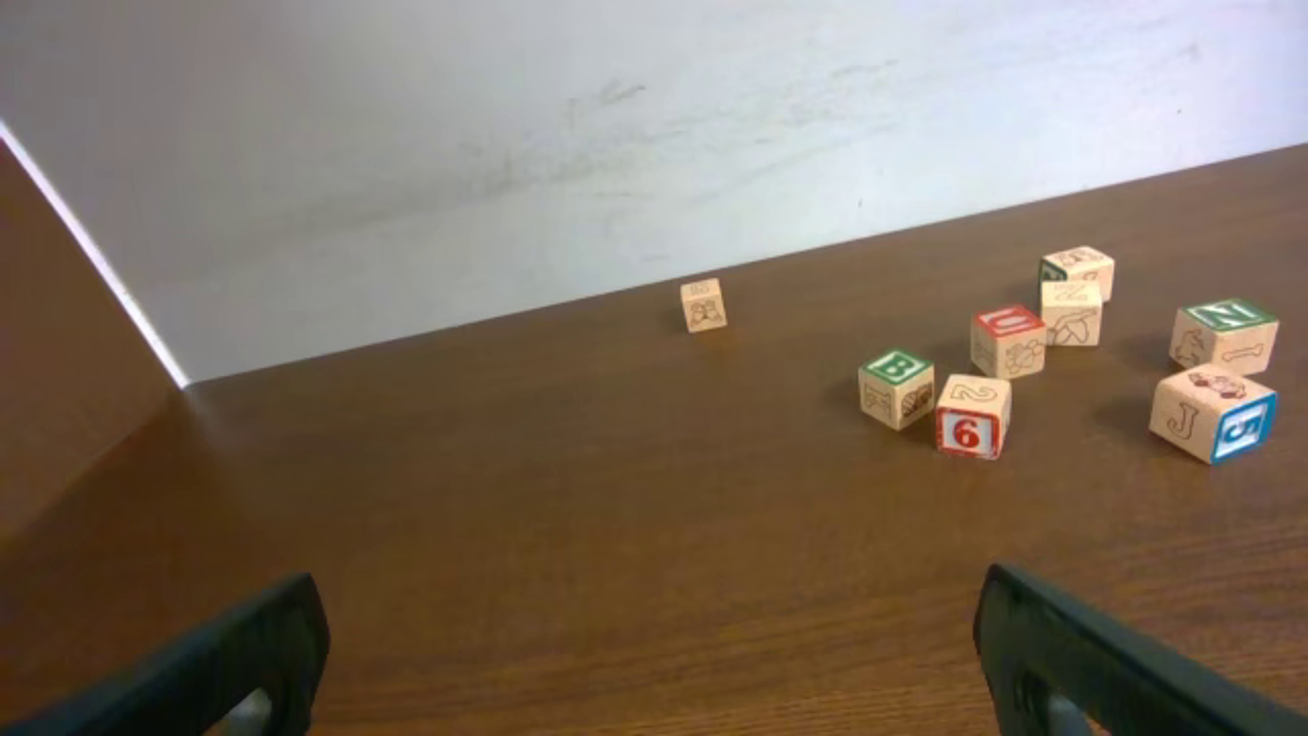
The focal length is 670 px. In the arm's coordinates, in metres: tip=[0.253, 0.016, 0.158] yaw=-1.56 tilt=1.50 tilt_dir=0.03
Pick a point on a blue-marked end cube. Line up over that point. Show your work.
Blue-marked end cube: at (1247, 422)
Where the gripper would land: below the image
Offset right in the image ≈ 0.238 m
Offset up in the image ≈ 0.178 m
Image right, in the arm's axes = (cos(yaw), sin(yaw)) = (cos(-1.56), sin(-1.56)) = (0.011, -1.000)
Image up, in the arm's axes = (-sin(yaw), cos(yaw)) = (1.000, 0.011)
Move = offset right * image right + offset up * image up = 0.238 * (0.011, -1.000) + 0.178 * (1.000, 0.011) = (0.181, -0.236) m
New position = tip + move = (0.253, 0.016) + (0.181, -0.236) = (0.434, -0.220) m
Distance to move = sqrt(0.181^2 + (-0.236)^2) = 0.297 m
Lined up before the move (within 0.02 m)? 0.297 >= 0.02, so no
